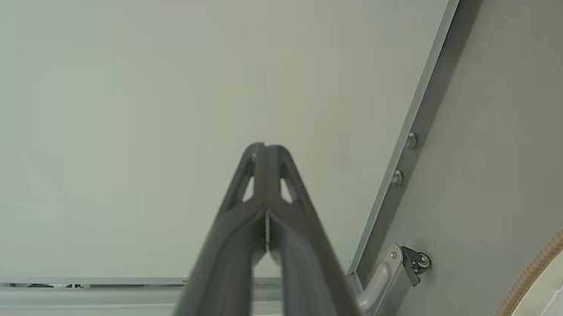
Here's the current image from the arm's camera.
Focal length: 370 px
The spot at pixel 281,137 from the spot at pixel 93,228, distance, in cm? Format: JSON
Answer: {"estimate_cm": 44.7}
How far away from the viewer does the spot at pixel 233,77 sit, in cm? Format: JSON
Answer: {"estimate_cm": 64.3}
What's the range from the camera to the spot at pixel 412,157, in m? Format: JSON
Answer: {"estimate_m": 0.869}
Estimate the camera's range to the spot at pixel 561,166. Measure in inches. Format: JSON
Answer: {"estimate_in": 20.5}
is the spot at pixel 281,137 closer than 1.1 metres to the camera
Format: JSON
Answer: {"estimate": true}
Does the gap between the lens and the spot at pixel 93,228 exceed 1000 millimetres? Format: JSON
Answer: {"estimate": false}
